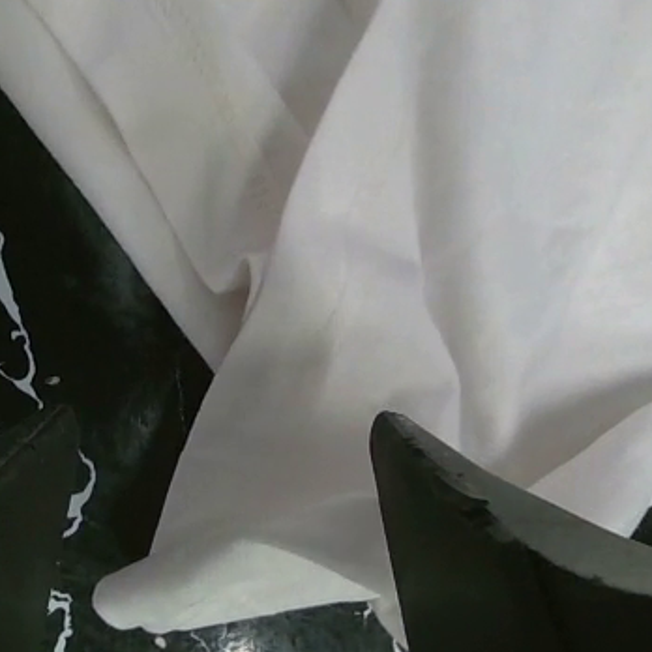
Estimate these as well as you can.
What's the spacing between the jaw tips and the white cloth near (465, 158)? It measures 0.097 metres.
